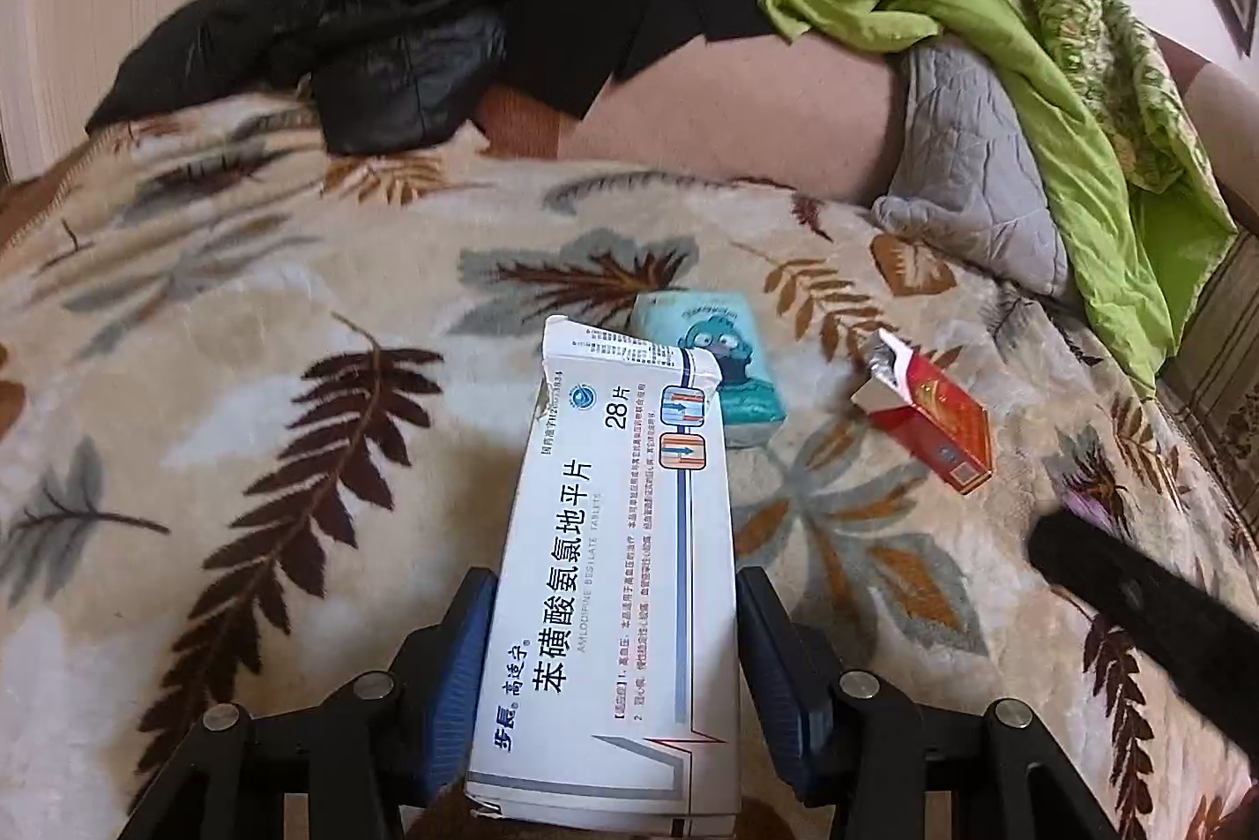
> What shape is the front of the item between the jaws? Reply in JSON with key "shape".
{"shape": "rectangle"}
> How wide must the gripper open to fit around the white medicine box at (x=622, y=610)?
2.0 inches.
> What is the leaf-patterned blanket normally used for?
It is normally used to keep people warm or to cover a bed or sofa.
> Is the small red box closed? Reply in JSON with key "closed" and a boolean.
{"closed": false}
